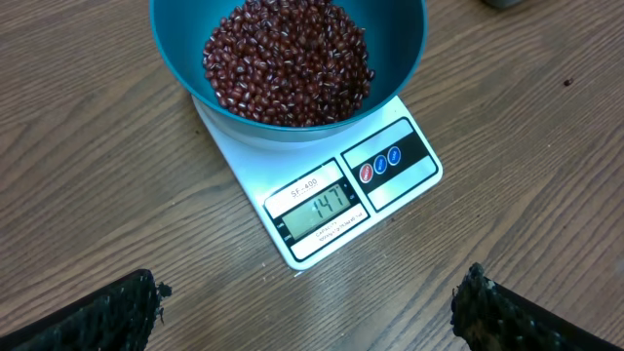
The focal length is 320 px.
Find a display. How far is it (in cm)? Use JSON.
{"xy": [326, 205], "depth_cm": 24.7}
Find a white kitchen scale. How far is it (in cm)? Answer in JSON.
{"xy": [328, 185], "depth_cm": 25.0}
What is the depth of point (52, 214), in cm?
24.2
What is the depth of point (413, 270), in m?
0.258
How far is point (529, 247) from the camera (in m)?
0.273
